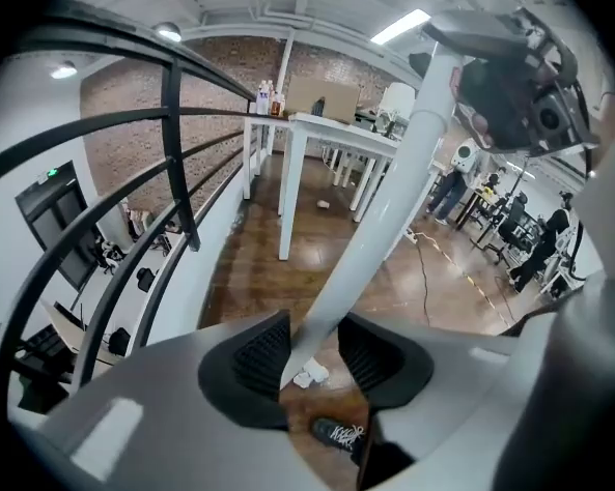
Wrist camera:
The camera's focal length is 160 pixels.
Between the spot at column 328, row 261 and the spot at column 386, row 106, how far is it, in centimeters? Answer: About 102.0 centimeters apart.
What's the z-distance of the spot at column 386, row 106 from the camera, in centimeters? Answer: Close to 63.2 centimeters.
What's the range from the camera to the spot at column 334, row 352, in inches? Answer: About 24.3 inches.
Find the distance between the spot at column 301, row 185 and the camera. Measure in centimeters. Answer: Around 191.1 centimeters.
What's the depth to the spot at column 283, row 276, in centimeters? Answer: Approximately 87.7 centimeters.
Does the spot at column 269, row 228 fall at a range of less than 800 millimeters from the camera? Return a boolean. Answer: False
